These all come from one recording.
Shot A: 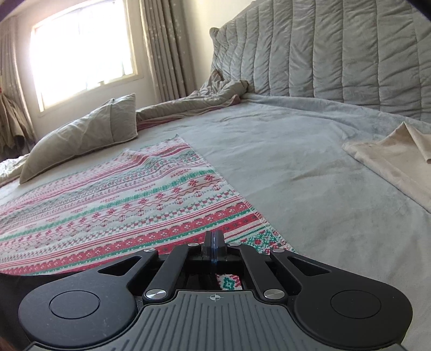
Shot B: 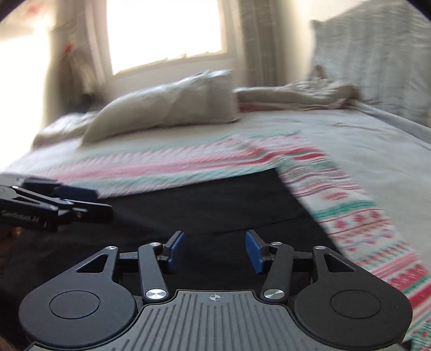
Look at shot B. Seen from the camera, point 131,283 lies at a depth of 5.5 inches.
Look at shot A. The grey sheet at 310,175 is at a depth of 11.1 inches.
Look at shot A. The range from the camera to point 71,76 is 66.2 inches.
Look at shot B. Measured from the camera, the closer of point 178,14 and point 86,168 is point 86,168.
